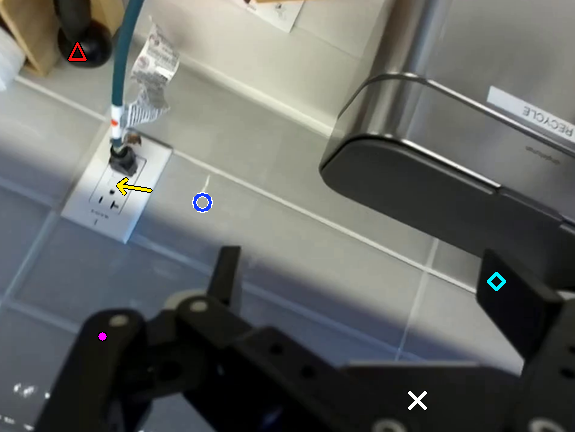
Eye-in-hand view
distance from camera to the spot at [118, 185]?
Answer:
About 45.8 cm.
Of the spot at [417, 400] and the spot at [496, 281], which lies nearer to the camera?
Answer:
The spot at [417, 400].
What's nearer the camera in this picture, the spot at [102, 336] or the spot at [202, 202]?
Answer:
The spot at [102, 336].
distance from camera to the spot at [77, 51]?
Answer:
About 42.1 cm.
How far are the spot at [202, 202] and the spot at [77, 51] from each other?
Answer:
About 19.1 cm.
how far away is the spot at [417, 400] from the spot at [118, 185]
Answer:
About 42.8 cm.
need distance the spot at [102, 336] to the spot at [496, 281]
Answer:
About 12.4 cm.
